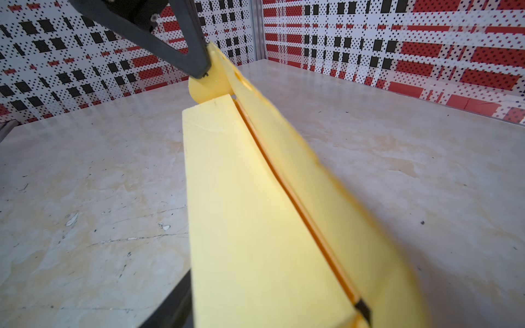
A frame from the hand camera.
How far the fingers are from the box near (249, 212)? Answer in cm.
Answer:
4.0
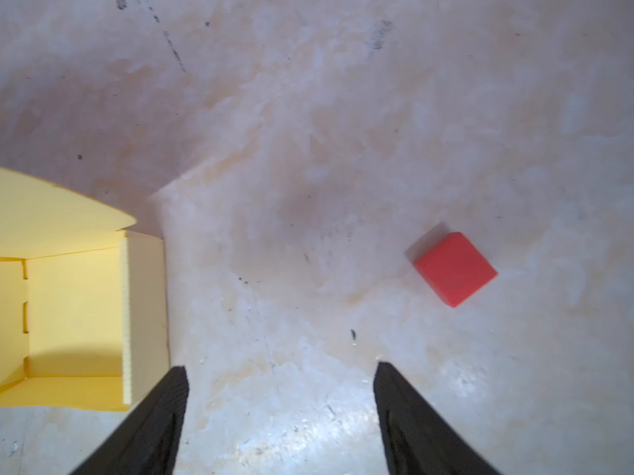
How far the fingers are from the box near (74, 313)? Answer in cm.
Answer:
22.4
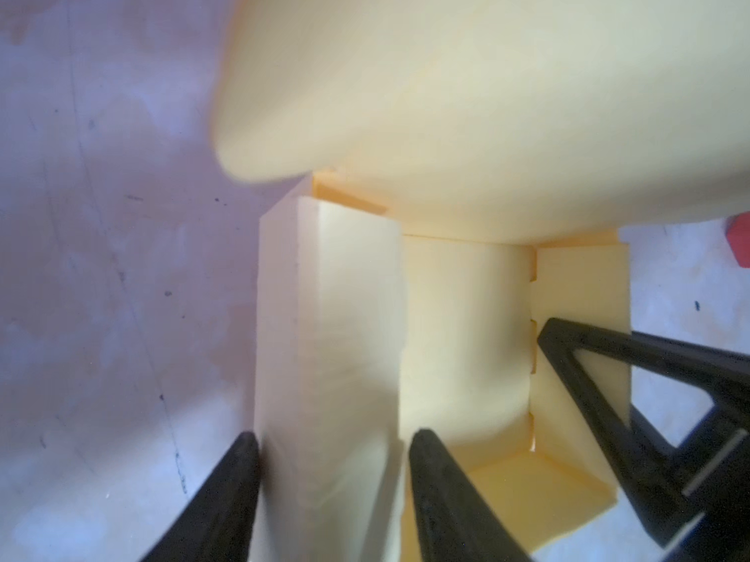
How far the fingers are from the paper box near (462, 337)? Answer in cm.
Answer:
8.0
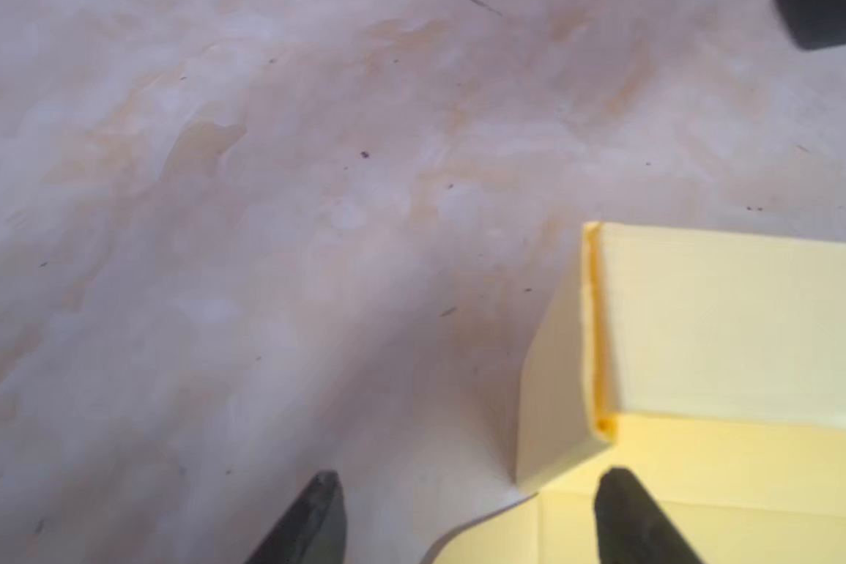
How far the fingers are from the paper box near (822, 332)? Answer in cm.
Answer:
7.4
